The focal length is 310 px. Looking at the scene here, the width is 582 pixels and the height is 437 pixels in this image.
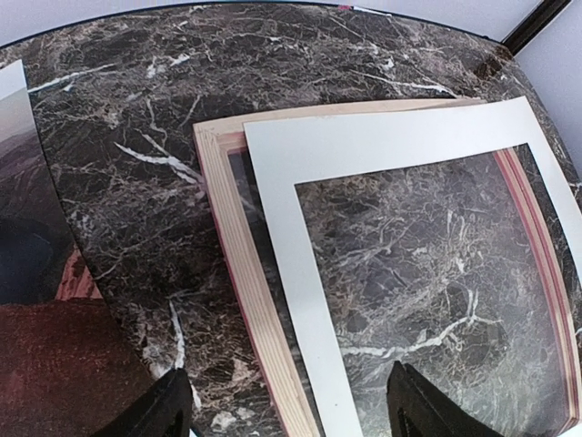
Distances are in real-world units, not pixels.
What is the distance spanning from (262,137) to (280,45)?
115 mm

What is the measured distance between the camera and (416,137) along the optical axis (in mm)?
269

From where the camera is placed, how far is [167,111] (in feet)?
0.731

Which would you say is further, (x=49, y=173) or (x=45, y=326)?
(x=49, y=173)

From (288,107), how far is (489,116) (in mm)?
260

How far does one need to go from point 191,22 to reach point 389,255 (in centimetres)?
28.4

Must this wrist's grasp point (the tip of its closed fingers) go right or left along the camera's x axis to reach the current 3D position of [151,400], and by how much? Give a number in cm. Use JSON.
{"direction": "left", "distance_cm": 3.8}

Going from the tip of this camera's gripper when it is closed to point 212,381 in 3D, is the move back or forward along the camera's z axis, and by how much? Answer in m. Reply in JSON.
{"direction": "forward", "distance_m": 0.080}

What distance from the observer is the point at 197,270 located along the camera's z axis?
0.193m

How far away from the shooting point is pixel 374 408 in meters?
0.187

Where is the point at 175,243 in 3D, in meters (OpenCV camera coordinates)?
(-0.070, 0.015, 0.195)

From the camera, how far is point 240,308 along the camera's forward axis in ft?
0.621

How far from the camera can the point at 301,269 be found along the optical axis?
0.682 ft

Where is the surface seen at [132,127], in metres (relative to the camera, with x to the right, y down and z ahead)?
(-0.115, -0.070, 0.212)

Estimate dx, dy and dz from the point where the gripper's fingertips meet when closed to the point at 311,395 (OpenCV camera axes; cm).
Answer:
(1.6, 6.1, 8.9)

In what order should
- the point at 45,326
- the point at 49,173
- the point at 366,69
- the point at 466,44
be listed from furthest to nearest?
the point at 466,44 → the point at 366,69 → the point at 49,173 → the point at 45,326

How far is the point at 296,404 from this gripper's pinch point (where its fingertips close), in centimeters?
10.7

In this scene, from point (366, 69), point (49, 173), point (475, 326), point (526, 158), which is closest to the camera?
point (49, 173)

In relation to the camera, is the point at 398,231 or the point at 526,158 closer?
the point at 398,231

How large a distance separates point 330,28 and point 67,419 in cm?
42.0

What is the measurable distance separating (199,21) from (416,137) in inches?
9.49

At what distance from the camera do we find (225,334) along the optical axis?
0.184 metres

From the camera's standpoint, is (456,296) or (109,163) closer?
(109,163)

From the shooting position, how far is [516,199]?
28.9cm

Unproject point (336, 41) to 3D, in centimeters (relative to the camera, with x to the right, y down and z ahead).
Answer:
(5.7, -19.0, 29.3)

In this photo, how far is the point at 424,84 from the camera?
306mm
